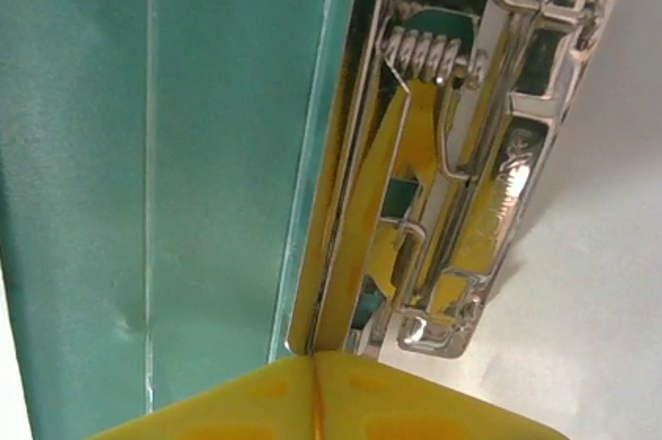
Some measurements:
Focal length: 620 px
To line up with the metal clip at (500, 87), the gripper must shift right.
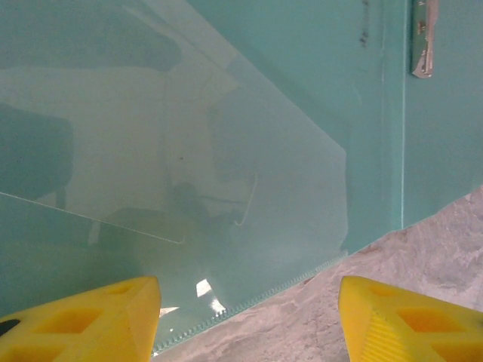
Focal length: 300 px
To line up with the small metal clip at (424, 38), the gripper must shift right.
